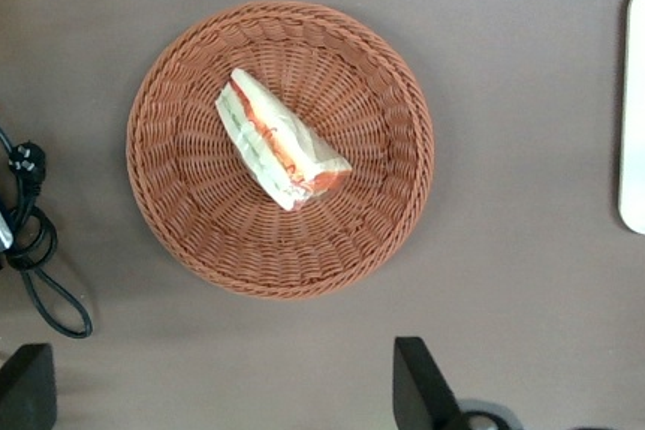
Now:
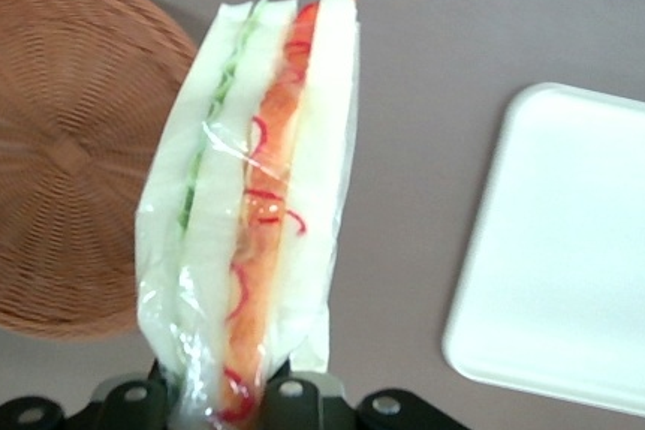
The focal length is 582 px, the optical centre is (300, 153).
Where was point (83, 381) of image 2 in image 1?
[329, 329]
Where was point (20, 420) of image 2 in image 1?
on the gripper
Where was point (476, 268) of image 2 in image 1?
[631, 145]
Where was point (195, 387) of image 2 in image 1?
moved
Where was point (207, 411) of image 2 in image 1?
moved
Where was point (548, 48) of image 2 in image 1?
out of view
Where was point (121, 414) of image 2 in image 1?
on the gripper
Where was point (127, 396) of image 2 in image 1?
on the gripper
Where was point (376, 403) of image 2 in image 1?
on the gripper
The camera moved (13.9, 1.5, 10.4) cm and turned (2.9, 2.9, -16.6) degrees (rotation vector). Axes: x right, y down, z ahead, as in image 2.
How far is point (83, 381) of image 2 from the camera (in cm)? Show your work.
Same point in image 1: (329, 329)
Lens distortion: small
Without the rotation = (329, 329) rotated by (-2.9, -2.9, 16.6) degrees = (243, 358)
Disparity in x = 243 − 83 = 160 px
Pixels from centre = 243 − 300 = -57 px
Depth = (focal length × move right − pixels from centre × move ahead) ÷ disparity = (582 × 13.9 − (-57) × 10.4) ÷ 160 = (8089.8 − (-592.8)) ÷ 160 = 8682.6 ÷ 160 = 54.3 cm
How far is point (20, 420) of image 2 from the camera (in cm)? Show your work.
Same point in image 1: it moves with the camera, so can't triangulate
Depth by eye ≈ 10.3 cm
